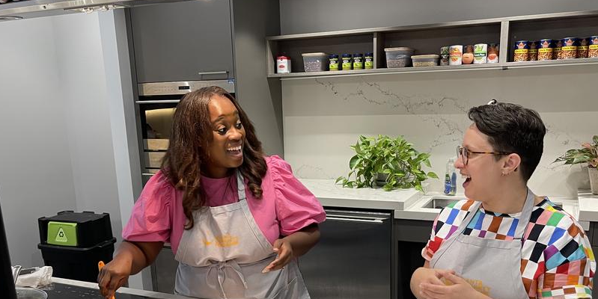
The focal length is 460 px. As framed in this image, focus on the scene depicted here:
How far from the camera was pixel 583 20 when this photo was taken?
2.64m

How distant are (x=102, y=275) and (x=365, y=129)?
226 centimetres

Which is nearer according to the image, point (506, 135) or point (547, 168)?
point (506, 135)

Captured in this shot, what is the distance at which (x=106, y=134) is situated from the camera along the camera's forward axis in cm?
373

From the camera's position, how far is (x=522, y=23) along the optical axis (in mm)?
2745

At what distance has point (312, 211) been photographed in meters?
1.65

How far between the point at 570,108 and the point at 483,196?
1.87 m

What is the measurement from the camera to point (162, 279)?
3.19 meters

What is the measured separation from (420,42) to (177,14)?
5.21 ft

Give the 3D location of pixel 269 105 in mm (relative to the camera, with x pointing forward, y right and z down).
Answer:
(3253, -214, -312)

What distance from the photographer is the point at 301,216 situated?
162cm

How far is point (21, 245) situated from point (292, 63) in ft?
8.26

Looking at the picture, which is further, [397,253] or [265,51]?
[265,51]

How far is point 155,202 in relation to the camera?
1.56 meters

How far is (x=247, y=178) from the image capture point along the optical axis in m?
1.64

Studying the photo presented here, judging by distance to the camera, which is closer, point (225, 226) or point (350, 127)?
point (225, 226)

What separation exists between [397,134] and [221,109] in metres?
1.88

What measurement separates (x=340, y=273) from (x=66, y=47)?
280 cm

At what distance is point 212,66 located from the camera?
9.48 feet

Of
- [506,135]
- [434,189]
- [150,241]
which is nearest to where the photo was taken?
[506,135]

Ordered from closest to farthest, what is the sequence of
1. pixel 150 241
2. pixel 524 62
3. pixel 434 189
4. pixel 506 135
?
pixel 506 135 → pixel 150 241 → pixel 524 62 → pixel 434 189

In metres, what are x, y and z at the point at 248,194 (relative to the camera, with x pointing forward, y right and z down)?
(1.62, -0.18, 0.16)

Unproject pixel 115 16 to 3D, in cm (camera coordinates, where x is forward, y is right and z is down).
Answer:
(304, -123, -89)
